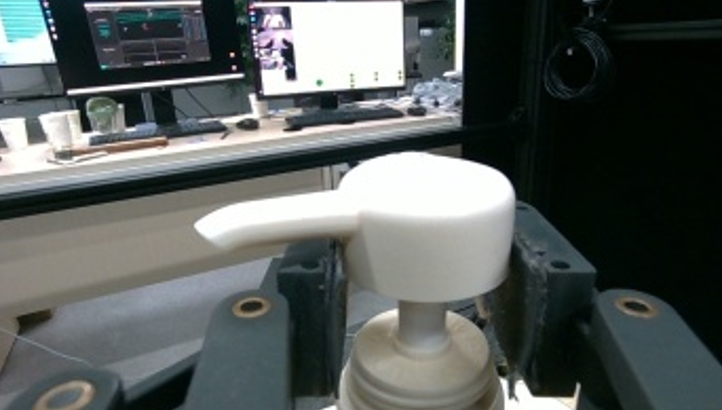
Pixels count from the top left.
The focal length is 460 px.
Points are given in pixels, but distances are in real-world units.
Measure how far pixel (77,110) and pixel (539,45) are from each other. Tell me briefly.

~60.6in

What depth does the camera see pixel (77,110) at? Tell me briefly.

Looks like 64.6in.

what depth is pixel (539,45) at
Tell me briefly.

45.2in from the camera.

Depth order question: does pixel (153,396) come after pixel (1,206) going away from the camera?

no

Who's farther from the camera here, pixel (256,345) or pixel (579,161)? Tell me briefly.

The more distant is pixel (579,161).

